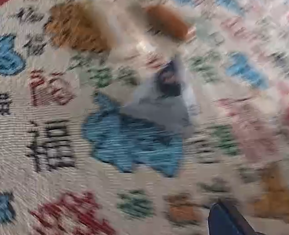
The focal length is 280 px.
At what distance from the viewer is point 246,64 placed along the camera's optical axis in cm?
32.5

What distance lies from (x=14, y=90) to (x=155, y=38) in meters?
0.160

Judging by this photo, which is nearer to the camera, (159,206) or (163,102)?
(159,206)

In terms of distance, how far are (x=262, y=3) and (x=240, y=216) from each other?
1.793 ft

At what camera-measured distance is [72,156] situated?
0.178 meters

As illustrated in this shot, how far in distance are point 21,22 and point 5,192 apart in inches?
6.89

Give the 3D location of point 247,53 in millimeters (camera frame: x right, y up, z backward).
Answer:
(137, 82, -341)

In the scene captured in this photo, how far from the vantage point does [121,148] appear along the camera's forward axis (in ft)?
0.637

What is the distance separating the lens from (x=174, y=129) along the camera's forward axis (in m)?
0.216

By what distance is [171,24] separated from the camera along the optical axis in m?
0.289

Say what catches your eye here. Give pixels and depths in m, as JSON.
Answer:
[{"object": "triangular pouch", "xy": [162, 94], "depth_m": 0.202}]

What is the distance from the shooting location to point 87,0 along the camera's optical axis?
30.1cm

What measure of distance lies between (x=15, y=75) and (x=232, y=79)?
0.217 meters

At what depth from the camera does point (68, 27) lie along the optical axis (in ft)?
0.849

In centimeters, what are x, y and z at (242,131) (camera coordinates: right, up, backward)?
(9.2, -1.3, -24.7)

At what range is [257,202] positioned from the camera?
0.205 meters

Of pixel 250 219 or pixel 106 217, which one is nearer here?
pixel 106 217

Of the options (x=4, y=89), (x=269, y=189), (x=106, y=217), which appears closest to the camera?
(x=106, y=217)
